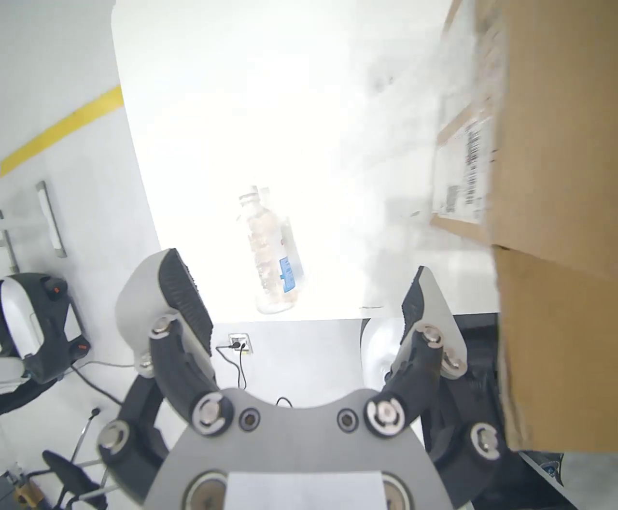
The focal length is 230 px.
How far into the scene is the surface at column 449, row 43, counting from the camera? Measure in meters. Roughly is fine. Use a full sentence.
Seen from the camera, the surface at column 449, row 43 lies at a depth of 0.25 m.

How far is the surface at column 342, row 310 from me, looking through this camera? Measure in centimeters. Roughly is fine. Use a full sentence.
The surface at column 342, row 310 sits 36 cm from the camera.

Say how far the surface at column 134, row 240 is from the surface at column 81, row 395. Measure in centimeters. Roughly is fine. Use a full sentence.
The Euclidean distance from the surface at column 134, row 240 to the surface at column 81, row 395 measures 145 cm.

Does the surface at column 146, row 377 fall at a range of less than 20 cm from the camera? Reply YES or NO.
YES

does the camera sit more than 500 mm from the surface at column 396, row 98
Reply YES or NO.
NO

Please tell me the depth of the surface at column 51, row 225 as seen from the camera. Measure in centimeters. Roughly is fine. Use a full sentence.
Measured from the camera, the surface at column 51, row 225 is 127 cm away.

